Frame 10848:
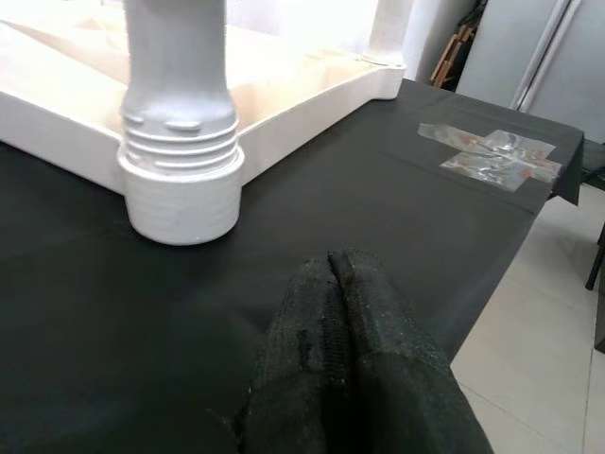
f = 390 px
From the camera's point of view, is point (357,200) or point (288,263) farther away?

Point (357,200).

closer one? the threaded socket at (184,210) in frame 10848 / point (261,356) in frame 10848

Point (261,356) in frame 10848.

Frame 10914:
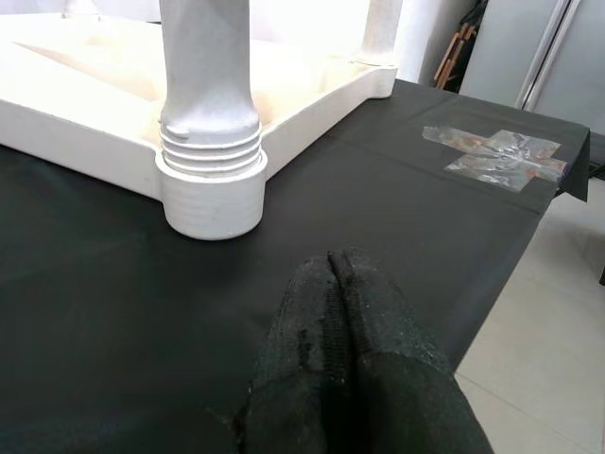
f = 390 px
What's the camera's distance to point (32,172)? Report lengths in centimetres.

About 28.9 cm.

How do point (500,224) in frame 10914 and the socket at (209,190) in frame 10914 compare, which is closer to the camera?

The socket at (209,190) in frame 10914.

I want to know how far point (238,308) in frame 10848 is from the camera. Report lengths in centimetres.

About 18.8 cm.

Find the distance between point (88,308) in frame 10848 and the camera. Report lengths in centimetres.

About 17.8 cm.

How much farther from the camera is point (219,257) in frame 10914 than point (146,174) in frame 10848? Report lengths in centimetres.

3.2 cm.

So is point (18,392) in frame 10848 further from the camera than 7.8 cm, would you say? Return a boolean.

True

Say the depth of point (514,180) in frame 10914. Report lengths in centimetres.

About 35.5 cm.

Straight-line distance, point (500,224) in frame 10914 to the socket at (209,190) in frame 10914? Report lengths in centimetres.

About 21.5 cm.

